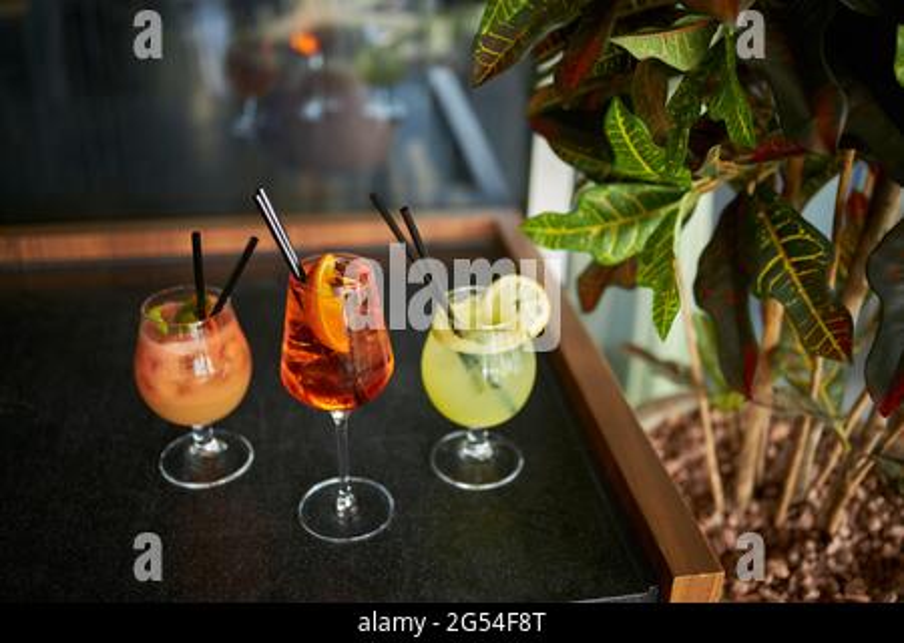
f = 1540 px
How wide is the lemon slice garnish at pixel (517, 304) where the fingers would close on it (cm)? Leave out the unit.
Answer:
5.1
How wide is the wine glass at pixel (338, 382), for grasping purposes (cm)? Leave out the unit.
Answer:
7.5
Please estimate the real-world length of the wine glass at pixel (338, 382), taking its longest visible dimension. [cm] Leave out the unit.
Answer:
20.2
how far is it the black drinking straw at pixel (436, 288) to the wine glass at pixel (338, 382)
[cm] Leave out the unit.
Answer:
9.9
